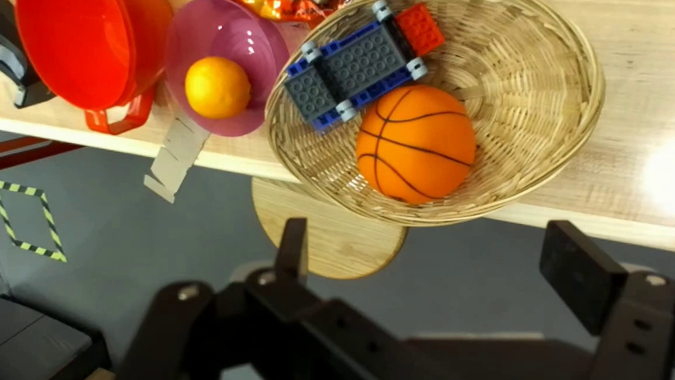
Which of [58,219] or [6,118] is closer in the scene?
[6,118]

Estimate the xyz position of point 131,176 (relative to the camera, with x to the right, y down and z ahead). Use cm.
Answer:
(-90.2, -6.0, 191.1)

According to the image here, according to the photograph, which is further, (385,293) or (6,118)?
(385,293)

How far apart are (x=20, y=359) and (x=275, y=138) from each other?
8.949 feet

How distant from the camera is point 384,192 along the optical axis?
308mm

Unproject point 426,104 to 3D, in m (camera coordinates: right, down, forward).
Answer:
(0.059, -0.057, 0.285)

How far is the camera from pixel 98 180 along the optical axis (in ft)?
6.601

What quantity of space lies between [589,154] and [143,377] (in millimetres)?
337

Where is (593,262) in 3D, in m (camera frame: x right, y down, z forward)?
(0.076, 0.021, 0.126)

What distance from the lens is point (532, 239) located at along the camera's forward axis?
3.990 ft

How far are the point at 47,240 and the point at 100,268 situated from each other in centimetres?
37.3

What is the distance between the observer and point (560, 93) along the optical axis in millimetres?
272

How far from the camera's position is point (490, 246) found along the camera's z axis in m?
1.273

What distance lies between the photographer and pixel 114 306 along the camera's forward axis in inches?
93.69

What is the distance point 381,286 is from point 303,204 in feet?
2.507

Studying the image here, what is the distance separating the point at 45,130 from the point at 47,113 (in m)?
0.029

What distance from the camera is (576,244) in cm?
13.6

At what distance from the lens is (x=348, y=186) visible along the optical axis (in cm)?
36.0

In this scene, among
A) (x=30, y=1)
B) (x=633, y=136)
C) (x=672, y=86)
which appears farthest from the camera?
(x=30, y=1)

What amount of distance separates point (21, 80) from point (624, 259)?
129.0 cm

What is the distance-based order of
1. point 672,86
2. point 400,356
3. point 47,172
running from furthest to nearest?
point 47,172 > point 672,86 > point 400,356

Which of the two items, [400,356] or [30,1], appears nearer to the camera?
[400,356]

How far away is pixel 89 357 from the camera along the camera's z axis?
2472 millimetres
